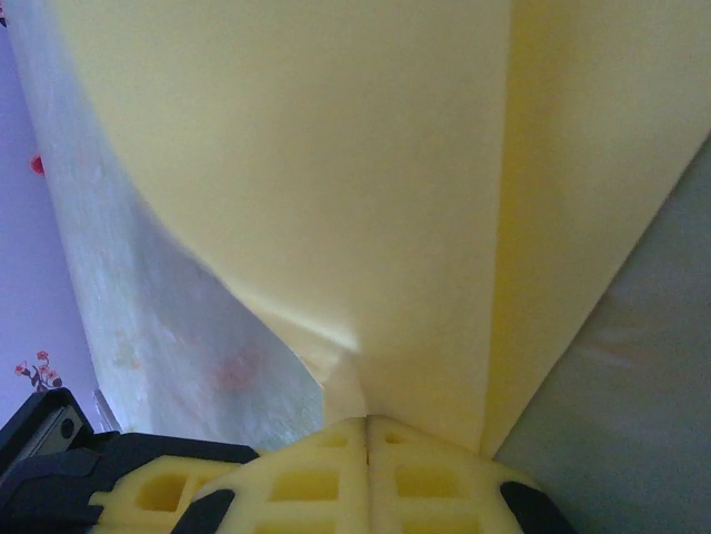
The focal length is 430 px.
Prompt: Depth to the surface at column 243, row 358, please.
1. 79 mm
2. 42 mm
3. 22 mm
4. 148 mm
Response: 4

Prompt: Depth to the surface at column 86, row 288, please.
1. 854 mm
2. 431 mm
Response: 2

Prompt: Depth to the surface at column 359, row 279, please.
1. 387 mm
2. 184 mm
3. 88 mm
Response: 3

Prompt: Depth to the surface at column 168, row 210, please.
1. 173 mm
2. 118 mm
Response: 1

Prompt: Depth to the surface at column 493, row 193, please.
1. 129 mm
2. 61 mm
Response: 2

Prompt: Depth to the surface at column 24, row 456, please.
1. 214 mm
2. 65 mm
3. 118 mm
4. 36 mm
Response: 3

